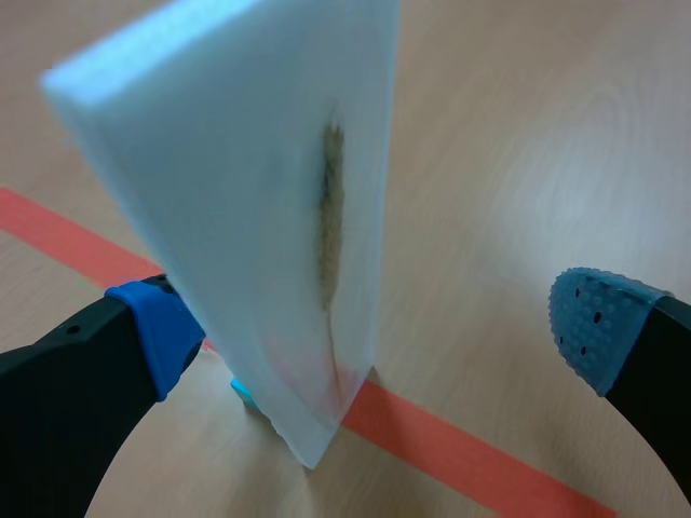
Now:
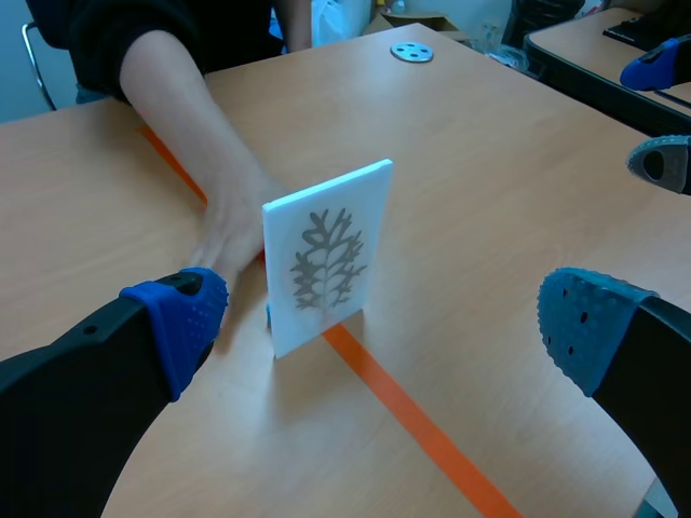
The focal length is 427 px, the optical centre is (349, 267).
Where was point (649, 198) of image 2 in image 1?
out of view
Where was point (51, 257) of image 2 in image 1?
out of view
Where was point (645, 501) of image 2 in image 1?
out of view
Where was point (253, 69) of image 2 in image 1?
out of view
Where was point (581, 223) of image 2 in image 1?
[627, 44]
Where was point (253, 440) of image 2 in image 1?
out of view
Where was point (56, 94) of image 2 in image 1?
out of view
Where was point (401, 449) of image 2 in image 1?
out of view
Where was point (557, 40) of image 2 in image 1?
out of view
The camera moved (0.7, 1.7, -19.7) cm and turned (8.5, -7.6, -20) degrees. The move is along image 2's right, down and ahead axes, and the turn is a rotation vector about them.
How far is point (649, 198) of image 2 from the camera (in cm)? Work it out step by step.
In image 1: out of view, so can't triangulate
Depth by eye ≈ 52.5 cm
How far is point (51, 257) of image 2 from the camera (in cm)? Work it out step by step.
In image 1: out of view, so can't triangulate
Depth by eye ≈ 37.8 cm
